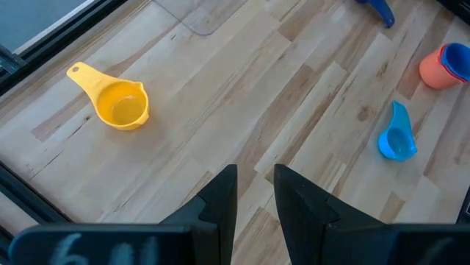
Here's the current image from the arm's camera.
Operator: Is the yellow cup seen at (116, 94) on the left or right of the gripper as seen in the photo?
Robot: Left.
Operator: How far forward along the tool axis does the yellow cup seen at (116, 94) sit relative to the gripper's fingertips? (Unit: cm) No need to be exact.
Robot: Approx. 26 centimeters.
